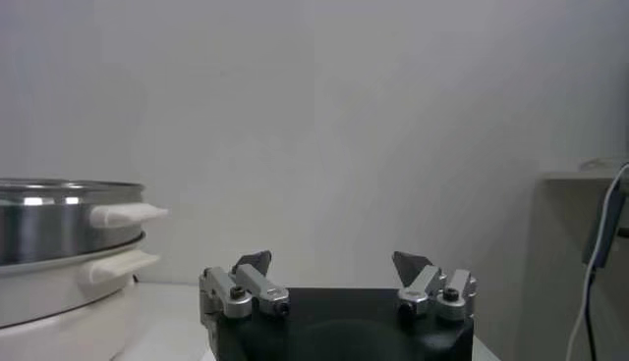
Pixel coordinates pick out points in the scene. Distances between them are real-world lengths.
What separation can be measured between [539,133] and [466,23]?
0.286m

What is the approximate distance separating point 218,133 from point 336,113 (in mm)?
258

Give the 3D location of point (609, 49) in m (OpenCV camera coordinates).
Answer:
(0.625, -0.284, 0.686)

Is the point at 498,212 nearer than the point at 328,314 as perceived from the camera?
No

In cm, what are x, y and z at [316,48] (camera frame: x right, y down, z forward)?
(-0.3, -28.7, 68.9)

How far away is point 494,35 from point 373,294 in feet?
2.392

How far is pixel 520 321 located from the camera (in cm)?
70.8

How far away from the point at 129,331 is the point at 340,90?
0.567 m

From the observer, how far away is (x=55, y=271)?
13.36 inches

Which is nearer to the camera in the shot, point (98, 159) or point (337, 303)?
point (337, 303)

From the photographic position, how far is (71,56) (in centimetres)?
69.7

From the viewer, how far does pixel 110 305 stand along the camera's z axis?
0.407 metres

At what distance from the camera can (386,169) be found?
0.694 meters

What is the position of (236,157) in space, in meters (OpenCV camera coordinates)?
(-0.177, -0.053, 0.696)

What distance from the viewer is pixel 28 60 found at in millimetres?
697

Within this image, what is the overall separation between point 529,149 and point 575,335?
39.1 centimetres

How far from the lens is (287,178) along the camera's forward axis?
69.5 centimetres

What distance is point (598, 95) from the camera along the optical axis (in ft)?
2.261

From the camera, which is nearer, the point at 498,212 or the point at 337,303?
the point at 337,303

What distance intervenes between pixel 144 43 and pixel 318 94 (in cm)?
39.6

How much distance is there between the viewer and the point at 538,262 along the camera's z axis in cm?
70.2
